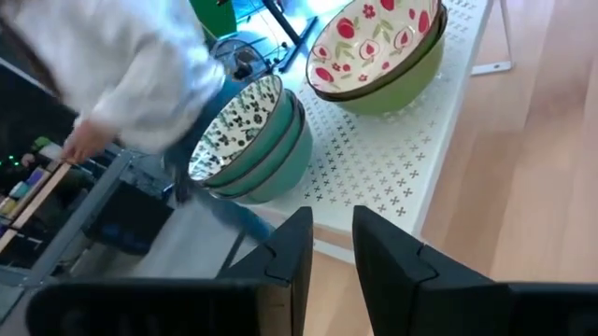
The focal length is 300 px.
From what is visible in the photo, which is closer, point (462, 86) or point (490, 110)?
point (462, 86)

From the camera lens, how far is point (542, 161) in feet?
1.042

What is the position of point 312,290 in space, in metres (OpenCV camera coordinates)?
(0.014, 0.157, 0.396)

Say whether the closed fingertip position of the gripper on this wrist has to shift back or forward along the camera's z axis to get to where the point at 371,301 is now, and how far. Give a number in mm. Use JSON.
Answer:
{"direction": "back", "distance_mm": 31}

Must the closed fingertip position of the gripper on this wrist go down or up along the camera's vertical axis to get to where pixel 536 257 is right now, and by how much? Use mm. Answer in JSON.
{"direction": "down", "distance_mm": 60}

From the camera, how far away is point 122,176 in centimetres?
293.5

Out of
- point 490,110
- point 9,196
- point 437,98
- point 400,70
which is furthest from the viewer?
point 9,196

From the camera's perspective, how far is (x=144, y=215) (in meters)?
2.702

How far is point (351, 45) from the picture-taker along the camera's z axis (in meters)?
0.286

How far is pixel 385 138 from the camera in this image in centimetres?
27.1

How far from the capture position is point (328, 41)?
0.280 m

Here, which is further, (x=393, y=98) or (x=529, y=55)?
(x=529, y=55)

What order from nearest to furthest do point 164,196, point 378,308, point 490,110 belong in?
1. point 378,308
2. point 490,110
3. point 164,196

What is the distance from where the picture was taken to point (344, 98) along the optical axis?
24.1 centimetres

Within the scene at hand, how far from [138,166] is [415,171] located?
10.844 ft

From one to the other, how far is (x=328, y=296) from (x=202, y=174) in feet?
0.726

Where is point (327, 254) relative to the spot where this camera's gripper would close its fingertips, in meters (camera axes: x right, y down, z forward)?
(0.025, 0.096, 0.305)

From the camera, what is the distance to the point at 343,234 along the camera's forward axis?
245mm

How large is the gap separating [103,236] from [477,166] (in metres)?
2.885

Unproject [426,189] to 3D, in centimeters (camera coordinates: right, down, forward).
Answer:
(9.1, 1.4, 22.0)

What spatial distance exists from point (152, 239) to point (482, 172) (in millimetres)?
2904

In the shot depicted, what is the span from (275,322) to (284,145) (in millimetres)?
202

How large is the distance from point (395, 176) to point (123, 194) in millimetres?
2867

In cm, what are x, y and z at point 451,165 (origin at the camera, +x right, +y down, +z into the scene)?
(18.9, -0.6, 37.9)

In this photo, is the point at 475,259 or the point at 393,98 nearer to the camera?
the point at 393,98

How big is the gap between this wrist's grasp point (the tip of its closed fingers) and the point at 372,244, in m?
0.034

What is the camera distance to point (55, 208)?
2.763 metres
